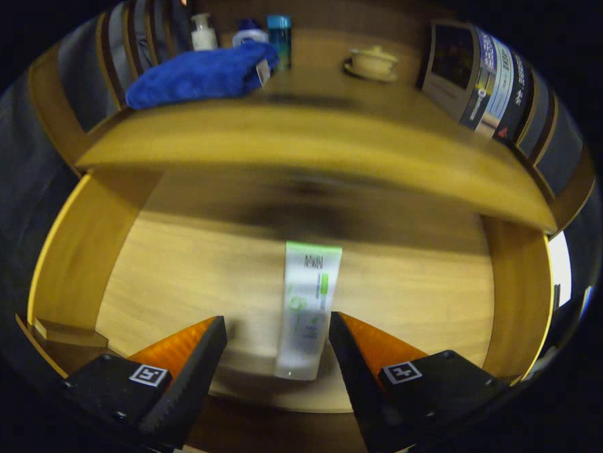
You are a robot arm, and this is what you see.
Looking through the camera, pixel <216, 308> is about nineteen centimetres away.
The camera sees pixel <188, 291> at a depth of nineteen centimetres.
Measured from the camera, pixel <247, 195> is twenty-six centimetres away.
